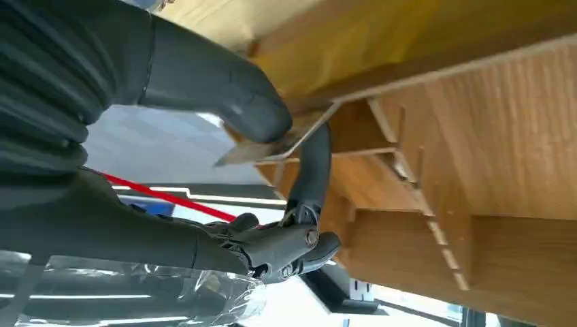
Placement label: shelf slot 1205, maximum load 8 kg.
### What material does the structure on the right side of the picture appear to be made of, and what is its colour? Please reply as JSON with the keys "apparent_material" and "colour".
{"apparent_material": "wood or a wood-like material", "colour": "brown"}

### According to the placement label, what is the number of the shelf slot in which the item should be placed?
The item should be placed in shelf slot 1205.

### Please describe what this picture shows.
A black robotic hand pinches a thin, flat piece between its fingers beside a brown, wood-toned structure with panels and slots, in a brightly lit space.

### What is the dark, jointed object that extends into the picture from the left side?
It is a black robotic hand with jointed fingers.

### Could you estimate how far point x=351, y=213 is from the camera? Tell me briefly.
Looks like 28.0 cm.

